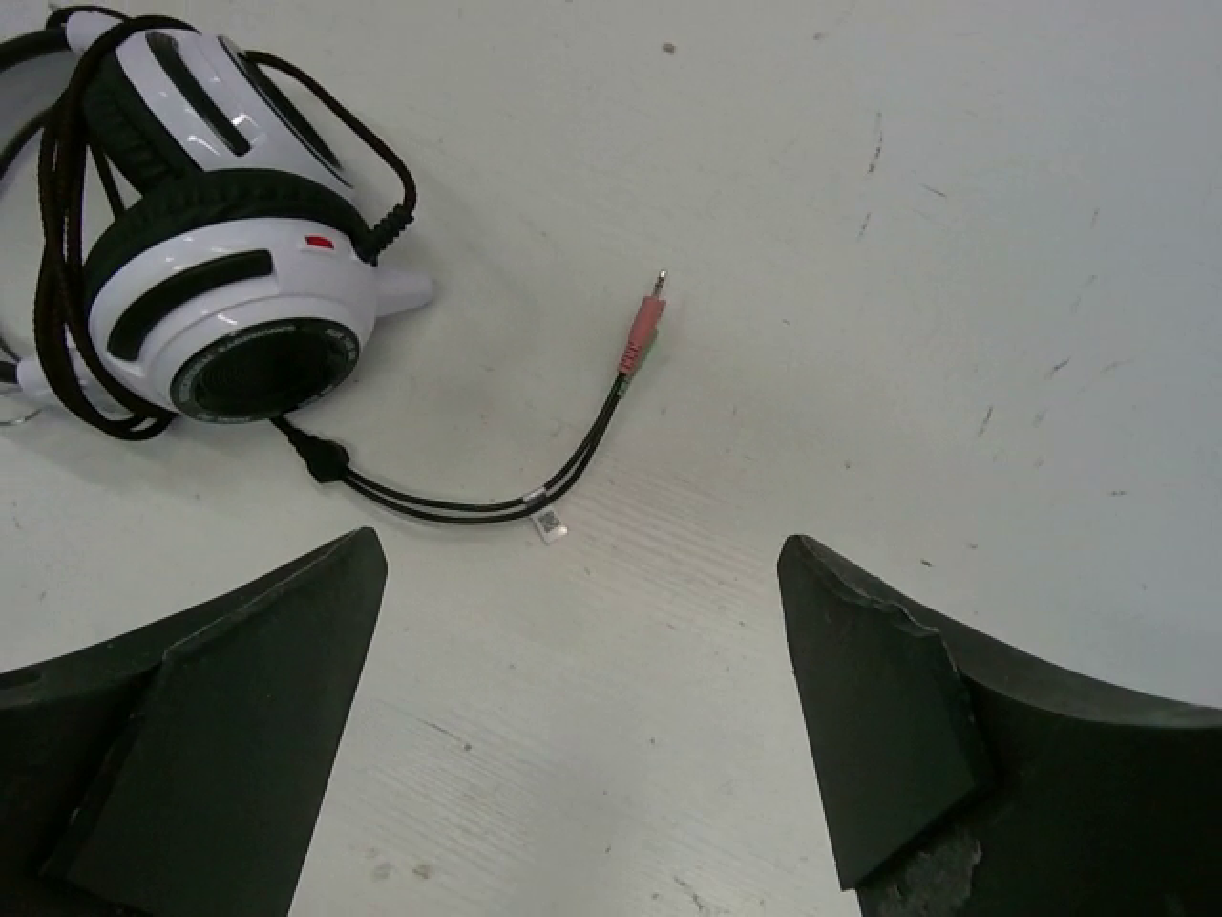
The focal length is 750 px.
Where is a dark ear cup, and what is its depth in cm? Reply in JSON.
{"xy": [205, 199], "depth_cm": 23.3}
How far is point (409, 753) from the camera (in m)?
0.292
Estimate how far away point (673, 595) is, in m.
0.306
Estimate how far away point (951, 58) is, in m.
0.358
